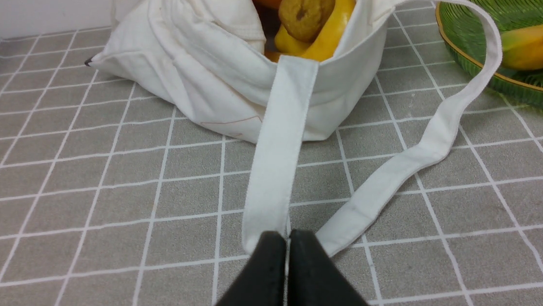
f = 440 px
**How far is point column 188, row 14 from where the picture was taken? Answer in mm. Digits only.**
303

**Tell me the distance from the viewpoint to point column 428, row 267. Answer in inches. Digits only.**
10.1

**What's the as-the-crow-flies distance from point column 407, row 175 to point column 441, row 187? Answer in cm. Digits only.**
2.4

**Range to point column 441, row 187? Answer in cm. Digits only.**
30.1

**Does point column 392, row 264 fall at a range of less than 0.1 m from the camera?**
No.

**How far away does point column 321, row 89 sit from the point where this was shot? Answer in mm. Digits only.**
300

